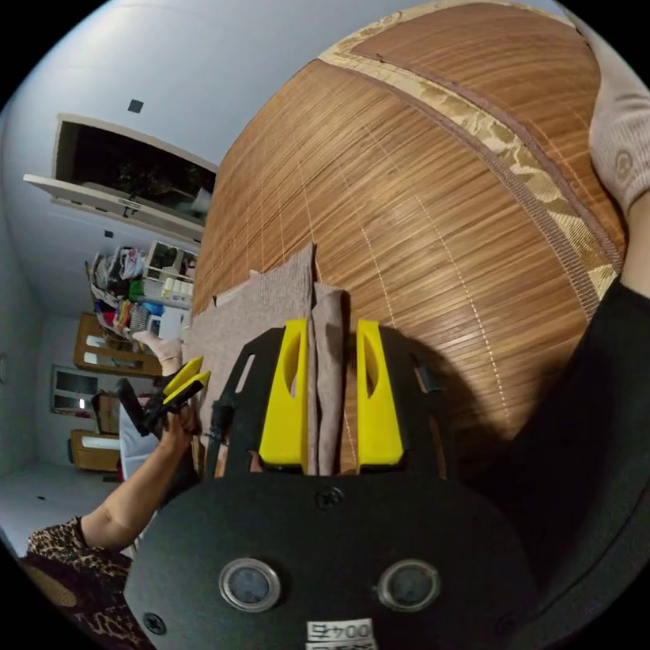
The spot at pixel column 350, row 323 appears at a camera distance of 24 cm.
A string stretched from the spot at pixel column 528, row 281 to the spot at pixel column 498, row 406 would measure 10 cm.
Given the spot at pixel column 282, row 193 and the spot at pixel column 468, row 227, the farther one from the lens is the spot at pixel column 282, row 193.
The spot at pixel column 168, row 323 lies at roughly 252 cm from the camera.
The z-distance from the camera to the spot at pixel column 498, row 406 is 13 cm.
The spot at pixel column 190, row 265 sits 260 cm from the camera.
